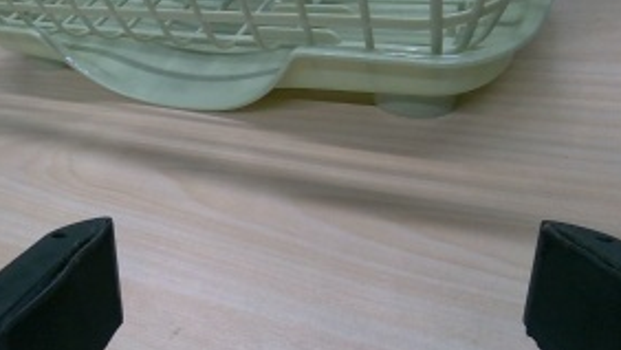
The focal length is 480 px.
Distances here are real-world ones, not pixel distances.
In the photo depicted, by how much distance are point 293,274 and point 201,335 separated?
0.161ft

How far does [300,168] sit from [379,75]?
62 millimetres

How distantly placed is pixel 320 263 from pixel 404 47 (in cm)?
10.7

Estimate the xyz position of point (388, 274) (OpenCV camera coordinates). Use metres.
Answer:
(0.034, 0.043, 0.210)

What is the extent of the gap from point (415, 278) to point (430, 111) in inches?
3.90

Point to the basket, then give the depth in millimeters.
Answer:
(175,64), 331 millimeters

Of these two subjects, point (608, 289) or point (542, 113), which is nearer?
point (608, 289)

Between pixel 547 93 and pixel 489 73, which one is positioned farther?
pixel 547 93

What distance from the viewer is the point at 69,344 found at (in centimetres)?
7.2

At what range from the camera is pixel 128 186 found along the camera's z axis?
0.271 meters

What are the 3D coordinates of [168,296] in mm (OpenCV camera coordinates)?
(-67, 57, 219)

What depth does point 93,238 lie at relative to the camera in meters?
0.082

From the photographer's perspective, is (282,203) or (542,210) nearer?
(542,210)

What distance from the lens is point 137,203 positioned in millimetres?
261

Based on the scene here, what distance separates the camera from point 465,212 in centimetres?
22.4

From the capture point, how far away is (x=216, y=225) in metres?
0.242

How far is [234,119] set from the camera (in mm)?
293

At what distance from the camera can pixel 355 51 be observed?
0.235m
